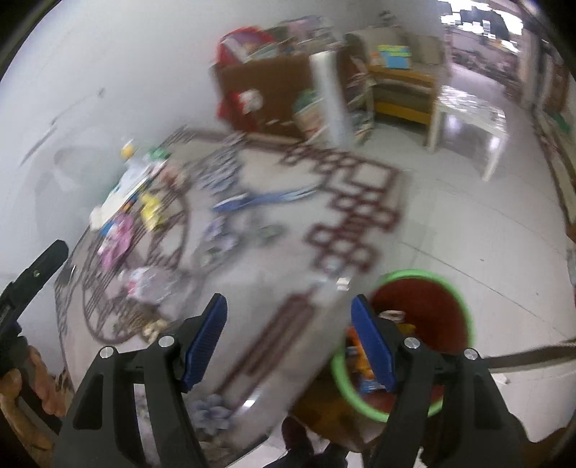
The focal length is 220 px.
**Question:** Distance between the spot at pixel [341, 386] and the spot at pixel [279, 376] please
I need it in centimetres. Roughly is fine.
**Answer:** 10 centimetres

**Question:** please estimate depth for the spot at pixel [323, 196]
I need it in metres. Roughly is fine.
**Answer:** 0.36 metres

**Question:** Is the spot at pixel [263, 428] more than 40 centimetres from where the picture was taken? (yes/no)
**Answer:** No

